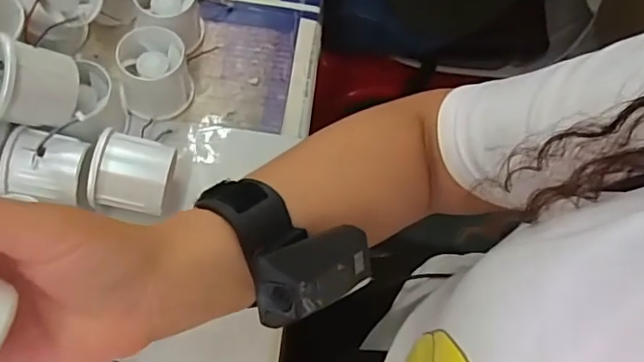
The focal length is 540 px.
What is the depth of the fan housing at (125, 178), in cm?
38.9
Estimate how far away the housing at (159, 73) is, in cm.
42.0
